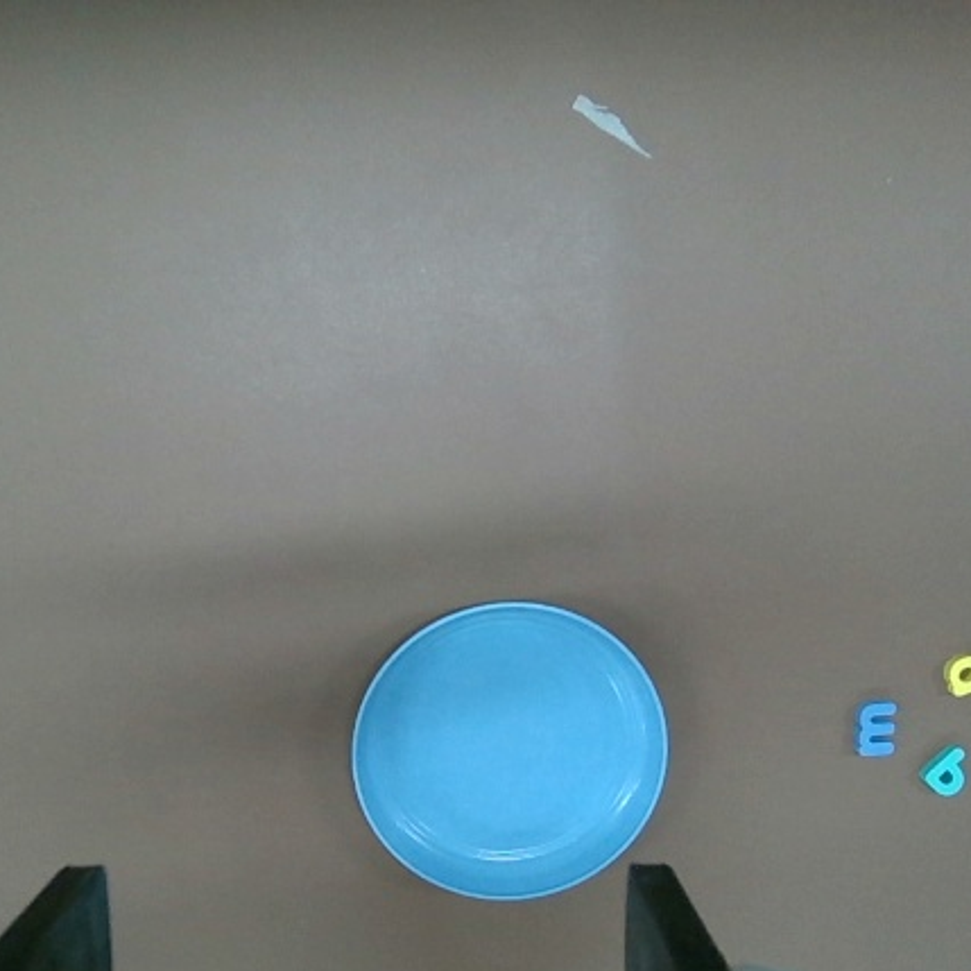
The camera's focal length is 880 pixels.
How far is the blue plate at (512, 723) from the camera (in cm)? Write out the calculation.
Real size ≈ 19.6 cm
Edge pixels: (354, 751), (666, 751)
Apparent size = 666 − 354 = 312 px
Distance = focal length × real size / apparent size = 880 × 19.6 / 312 = 55.3 cm
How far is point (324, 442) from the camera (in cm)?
53.5
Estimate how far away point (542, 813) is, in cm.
57.2
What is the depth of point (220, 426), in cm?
53.1
